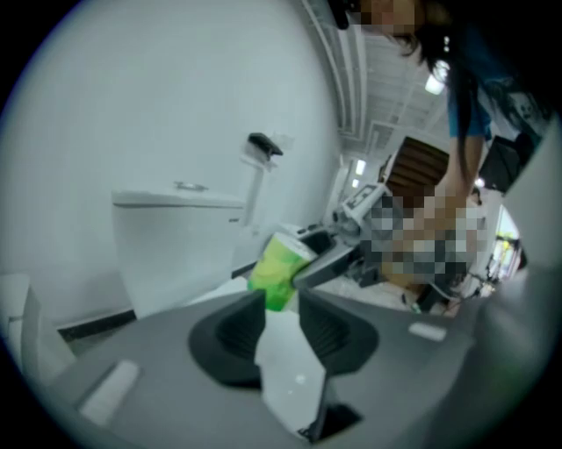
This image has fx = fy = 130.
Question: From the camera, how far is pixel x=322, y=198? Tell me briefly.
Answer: Depth: 110.4 inches.

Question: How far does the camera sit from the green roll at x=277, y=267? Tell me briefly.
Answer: Close to 6.6 inches.

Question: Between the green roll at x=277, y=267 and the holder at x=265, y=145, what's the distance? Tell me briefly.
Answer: Looks like 33.5 inches.

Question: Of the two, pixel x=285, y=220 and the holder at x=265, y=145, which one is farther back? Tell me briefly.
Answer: Pixel x=285, y=220.

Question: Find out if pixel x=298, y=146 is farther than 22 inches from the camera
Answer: Yes.

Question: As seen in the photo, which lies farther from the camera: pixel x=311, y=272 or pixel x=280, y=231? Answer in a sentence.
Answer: I think pixel x=280, y=231.

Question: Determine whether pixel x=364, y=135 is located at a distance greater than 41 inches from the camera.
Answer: Yes.

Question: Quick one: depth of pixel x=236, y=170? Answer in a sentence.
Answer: It's 29.1 inches away.

